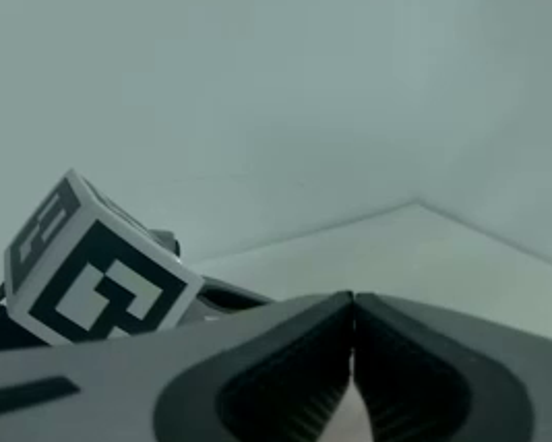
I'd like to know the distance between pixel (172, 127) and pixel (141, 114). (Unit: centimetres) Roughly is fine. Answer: 5cm
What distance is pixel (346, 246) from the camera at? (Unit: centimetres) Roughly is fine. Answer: 56cm
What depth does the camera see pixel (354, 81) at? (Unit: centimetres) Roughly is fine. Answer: 55cm
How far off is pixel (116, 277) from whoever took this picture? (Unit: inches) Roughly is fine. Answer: 6in
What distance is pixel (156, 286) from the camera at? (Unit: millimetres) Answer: 154mm
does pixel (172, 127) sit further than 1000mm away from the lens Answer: no
